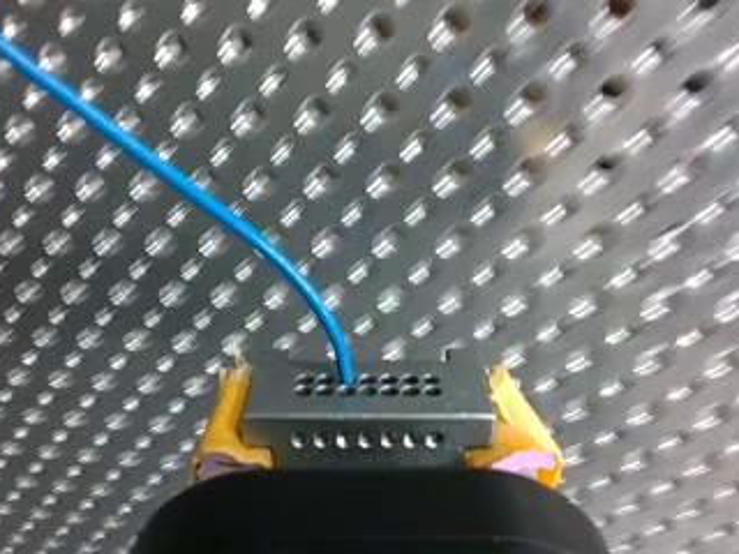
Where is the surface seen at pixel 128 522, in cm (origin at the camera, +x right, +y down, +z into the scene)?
(-11.1, 11.3, 31.5)

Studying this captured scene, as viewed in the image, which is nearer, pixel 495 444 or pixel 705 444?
pixel 495 444

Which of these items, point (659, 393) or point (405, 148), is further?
point (659, 393)

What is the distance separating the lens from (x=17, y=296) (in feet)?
0.86

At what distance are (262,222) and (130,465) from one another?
0.14 metres

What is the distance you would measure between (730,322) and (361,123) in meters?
0.12

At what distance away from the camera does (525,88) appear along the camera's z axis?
18.6cm

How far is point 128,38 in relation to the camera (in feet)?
0.67

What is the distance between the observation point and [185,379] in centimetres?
26.4

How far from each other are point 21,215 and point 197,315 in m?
0.07

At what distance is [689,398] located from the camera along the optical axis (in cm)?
22.1

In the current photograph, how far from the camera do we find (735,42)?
17.1cm

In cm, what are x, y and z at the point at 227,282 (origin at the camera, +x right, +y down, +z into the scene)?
(-4.9, 0.2, 23.8)

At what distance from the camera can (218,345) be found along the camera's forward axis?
0.25 metres

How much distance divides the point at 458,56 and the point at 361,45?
0.086ft

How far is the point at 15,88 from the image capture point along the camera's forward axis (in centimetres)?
21.9
